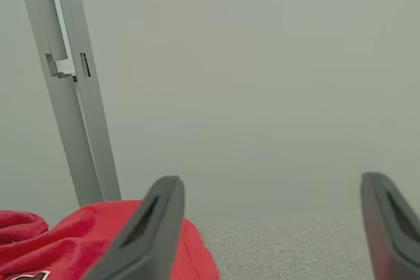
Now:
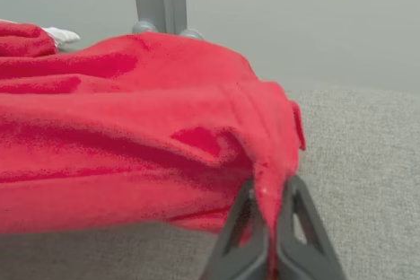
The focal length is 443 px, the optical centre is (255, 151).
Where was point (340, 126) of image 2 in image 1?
[242, 246]
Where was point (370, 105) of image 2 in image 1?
[263, 227]
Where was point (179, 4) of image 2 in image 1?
[113, 186]
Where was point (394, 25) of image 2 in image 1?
[287, 166]
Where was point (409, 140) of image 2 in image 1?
[290, 244]
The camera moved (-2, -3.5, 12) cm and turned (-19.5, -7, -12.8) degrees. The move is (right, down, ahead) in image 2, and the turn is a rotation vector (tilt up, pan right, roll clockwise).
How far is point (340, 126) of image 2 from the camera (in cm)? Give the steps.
In image 1: (242, 246)
Lens distortion: small
Corrected for the turn = (242, 246) rotated by (19.5, 7, 12.8) degrees = (292, 95)
Parallax in x = 292 - 340 = -48 px
Pixels from centre = 292 - 255 = 37 px
Depth = (focal length · move right - pixels from centre · move ahead) / parallax = (443 · (-2) - 37 · 12) / (-48) = (-886 - 444) / (-48) = -1330 / (-48) = 27.7 cm
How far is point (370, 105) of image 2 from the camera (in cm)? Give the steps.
In image 1: (263, 227)
Lens distortion: small
Corrected for the turn = (263, 227) rotated by (19.5, 7, 12.8) degrees = (317, 82)
Parallax in x = 317 - 370 = -53 px
Pixels from centre = 317 - 255 = 62 px
Depth = (focal length · move right - pixels from centre · move ahead) / parallax = (443 · (-2) - 62 · 12) / (-53) = (-886 - 744) / (-53) = -1630 / (-53) = 30.8 cm
